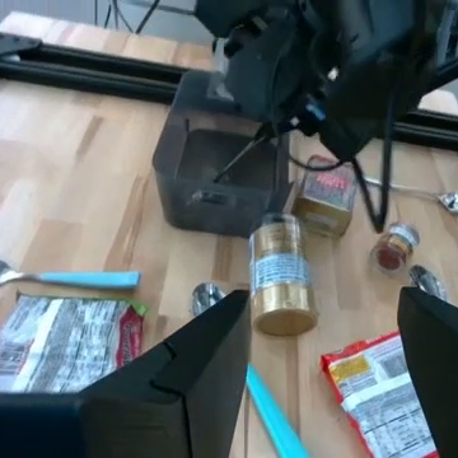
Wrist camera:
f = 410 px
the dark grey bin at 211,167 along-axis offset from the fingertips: 41.8 centimetres.
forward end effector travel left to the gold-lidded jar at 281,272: 23.6 centimetres.
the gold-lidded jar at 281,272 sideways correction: Left by 1.7 centimetres.
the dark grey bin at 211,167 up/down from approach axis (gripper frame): Down by 4.4 centimetres.
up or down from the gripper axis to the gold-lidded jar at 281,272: Down.
